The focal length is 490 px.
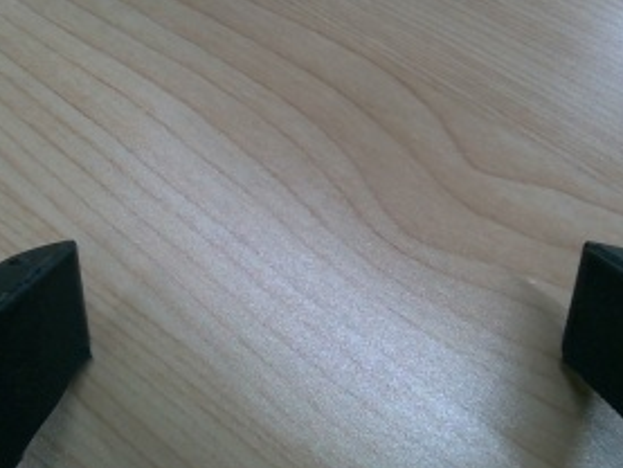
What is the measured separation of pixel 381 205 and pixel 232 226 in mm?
34

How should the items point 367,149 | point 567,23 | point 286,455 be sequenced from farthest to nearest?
1. point 567,23
2. point 367,149
3. point 286,455

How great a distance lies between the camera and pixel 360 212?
11.3 cm

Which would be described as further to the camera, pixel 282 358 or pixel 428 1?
pixel 428 1

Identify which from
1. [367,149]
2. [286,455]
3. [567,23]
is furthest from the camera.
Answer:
[567,23]

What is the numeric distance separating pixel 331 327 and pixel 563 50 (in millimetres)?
102

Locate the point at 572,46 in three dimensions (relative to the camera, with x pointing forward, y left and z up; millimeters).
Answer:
(139, -72, 52)

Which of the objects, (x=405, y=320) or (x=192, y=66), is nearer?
(x=405, y=320)

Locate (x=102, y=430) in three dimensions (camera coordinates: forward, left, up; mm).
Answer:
(91, 40, -38)

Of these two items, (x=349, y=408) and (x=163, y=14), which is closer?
(x=349, y=408)

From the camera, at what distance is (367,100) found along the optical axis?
0.417 ft

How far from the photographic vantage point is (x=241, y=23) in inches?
5.34

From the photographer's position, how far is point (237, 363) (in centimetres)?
9.8

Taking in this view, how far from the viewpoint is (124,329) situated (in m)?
0.099

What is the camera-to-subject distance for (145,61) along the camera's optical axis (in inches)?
5.04

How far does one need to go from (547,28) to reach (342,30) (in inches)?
2.28

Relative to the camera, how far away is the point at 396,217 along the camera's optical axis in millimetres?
113

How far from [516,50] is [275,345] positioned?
0.104 m

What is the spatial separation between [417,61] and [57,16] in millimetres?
101

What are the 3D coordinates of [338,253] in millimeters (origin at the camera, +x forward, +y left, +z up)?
(109, -6, -4)

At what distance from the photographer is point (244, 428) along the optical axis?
93 mm

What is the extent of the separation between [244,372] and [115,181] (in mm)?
54

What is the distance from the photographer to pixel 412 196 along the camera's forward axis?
11.6 centimetres
